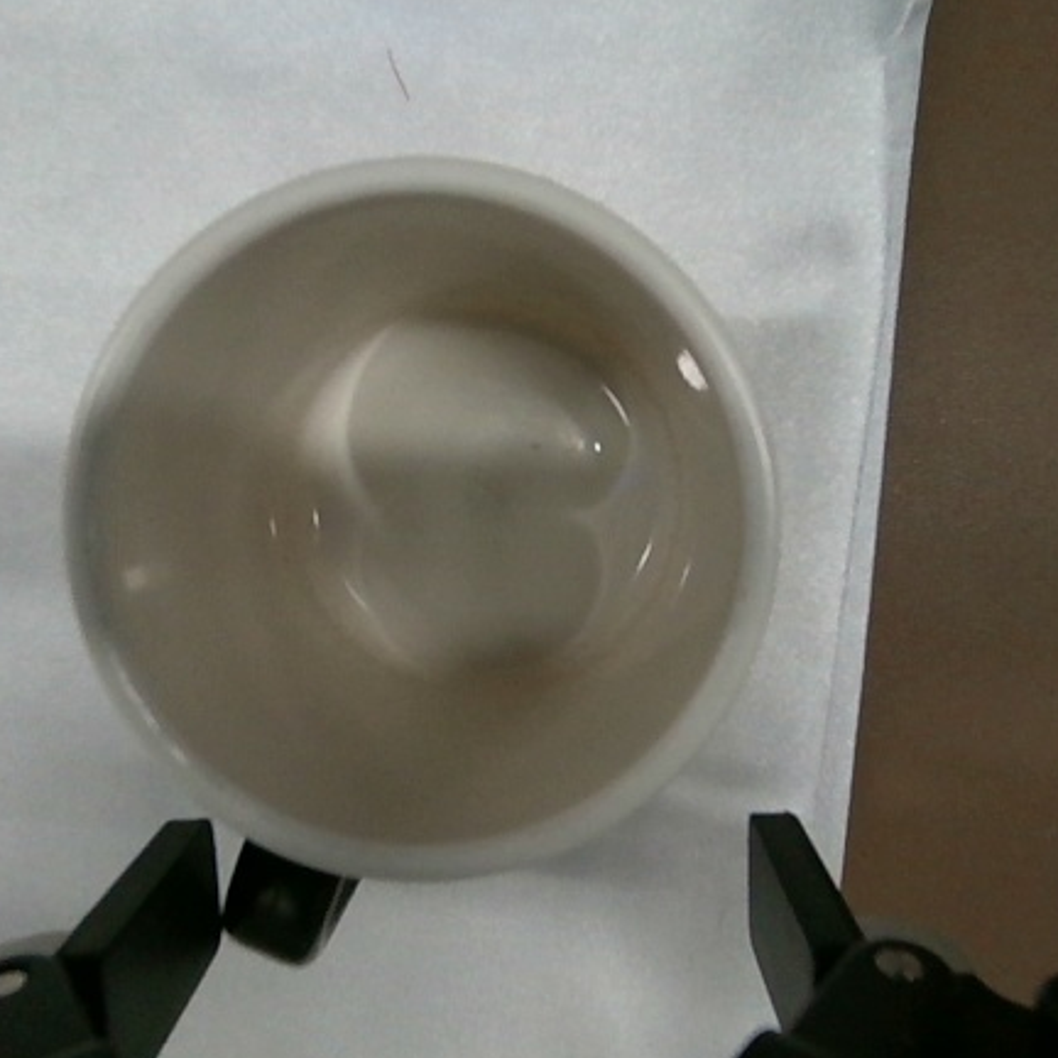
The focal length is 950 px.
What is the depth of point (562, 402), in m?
0.194
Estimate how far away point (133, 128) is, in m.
0.207
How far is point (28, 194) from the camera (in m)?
0.209
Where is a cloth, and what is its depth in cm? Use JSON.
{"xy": [15, 94], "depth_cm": 20.8}
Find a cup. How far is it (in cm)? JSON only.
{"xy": [424, 522], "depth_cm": 19.7}
